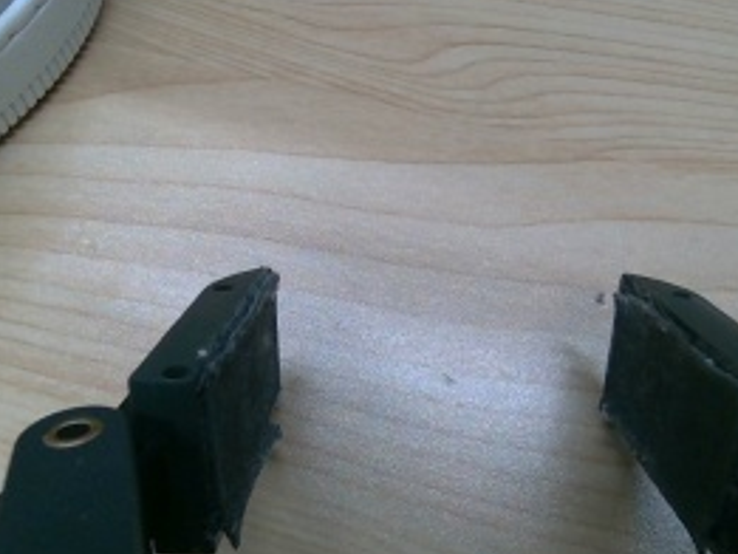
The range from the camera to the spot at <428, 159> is 5.3 inches.
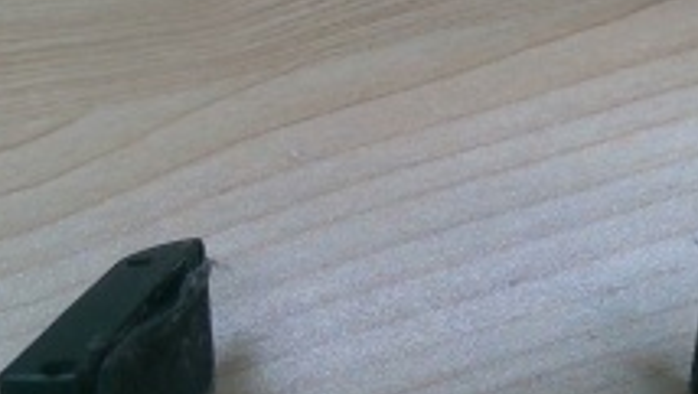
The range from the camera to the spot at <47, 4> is 5.9 inches.
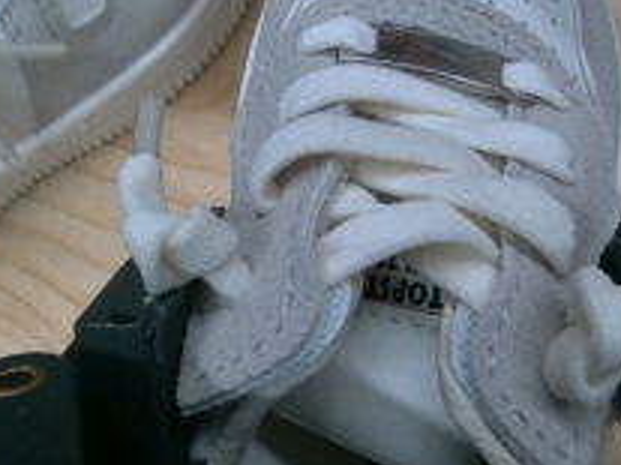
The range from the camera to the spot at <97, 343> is 2.7 inches.
